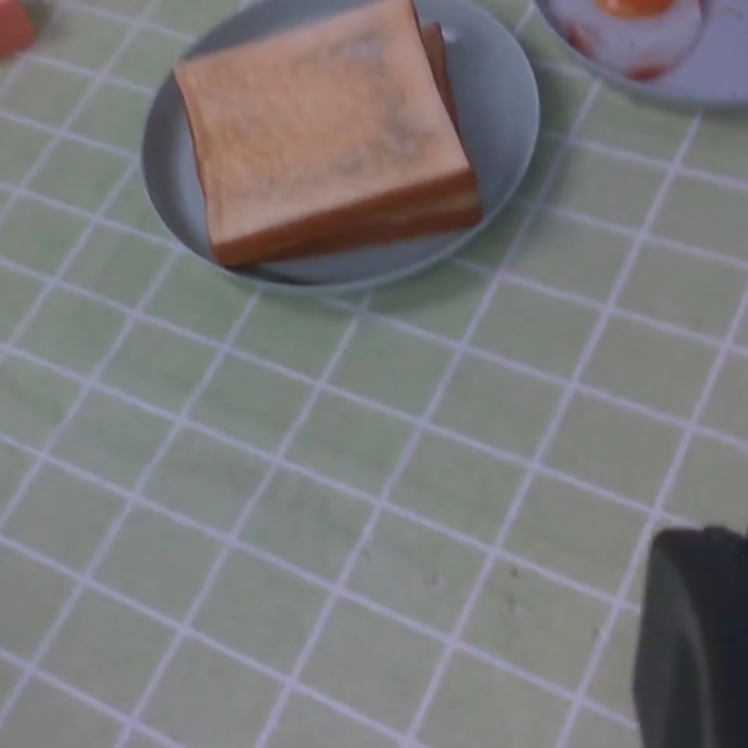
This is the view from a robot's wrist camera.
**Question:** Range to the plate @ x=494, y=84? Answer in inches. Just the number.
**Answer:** 23.5

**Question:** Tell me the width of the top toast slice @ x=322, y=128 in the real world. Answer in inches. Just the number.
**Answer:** 4.6

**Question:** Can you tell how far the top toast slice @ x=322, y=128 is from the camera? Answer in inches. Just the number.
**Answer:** 21.5

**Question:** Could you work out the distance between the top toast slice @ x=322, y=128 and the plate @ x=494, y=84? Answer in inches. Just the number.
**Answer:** 4.2

